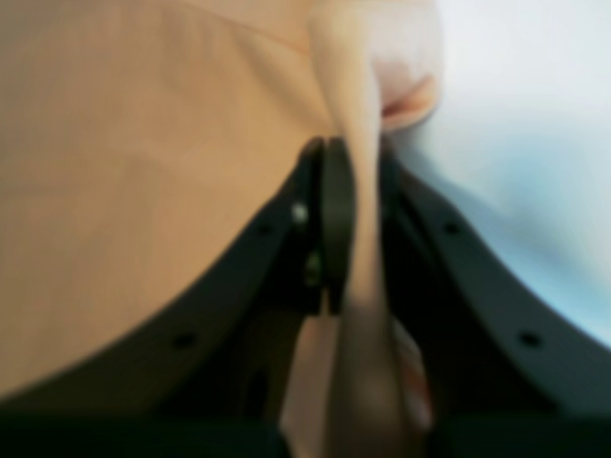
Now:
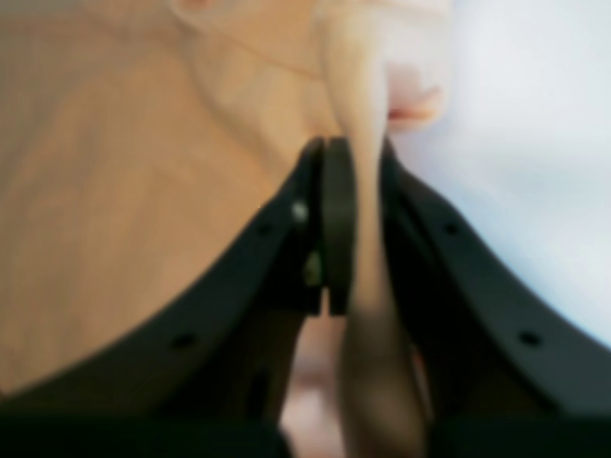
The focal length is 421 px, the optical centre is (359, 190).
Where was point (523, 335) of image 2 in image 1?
on the gripper
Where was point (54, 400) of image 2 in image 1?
on the gripper
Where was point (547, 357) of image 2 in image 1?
on the gripper
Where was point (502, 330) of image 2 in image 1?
on the gripper
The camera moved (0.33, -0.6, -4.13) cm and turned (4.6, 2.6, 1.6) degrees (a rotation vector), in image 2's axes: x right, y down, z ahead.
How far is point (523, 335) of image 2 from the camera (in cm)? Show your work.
Match in image 1: it moves with the camera, so can't triangulate
Estimated depth: about 6.0 cm
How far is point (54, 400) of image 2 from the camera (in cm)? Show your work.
Match in image 1: it moves with the camera, so can't triangulate
Estimated depth: about 4.7 cm
